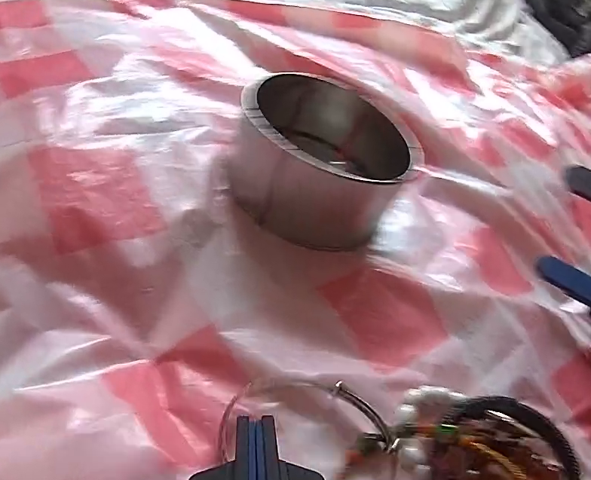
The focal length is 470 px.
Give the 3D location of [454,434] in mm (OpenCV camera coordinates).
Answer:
(69, 79, 176)

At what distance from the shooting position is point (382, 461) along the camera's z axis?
171 mm

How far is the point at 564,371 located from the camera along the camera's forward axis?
248 millimetres

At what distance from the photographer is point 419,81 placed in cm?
47.0

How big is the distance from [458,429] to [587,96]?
84.9cm

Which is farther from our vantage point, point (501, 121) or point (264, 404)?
point (501, 121)

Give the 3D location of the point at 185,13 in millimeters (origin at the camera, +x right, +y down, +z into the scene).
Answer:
(-91, -207, 376)

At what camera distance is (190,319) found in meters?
0.19

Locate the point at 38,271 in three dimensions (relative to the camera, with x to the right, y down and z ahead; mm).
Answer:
(-105, 10, 171)

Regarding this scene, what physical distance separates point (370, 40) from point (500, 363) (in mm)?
378

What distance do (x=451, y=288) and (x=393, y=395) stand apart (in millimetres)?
85

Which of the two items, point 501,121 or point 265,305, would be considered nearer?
point 265,305

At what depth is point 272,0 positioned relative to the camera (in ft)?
1.45

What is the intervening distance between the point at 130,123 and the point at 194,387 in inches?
6.04

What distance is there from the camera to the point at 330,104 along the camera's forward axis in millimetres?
284

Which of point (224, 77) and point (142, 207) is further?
point (224, 77)

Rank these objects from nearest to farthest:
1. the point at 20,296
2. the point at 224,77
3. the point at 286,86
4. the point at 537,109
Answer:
the point at 20,296
the point at 286,86
the point at 224,77
the point at 537,109

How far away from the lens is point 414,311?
0.781 feet

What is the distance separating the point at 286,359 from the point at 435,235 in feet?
0.49

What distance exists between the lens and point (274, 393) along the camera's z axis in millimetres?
180

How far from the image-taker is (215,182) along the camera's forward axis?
248 mm

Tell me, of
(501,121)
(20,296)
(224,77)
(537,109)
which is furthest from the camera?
(537,109)

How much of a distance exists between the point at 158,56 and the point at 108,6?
10.1 cm
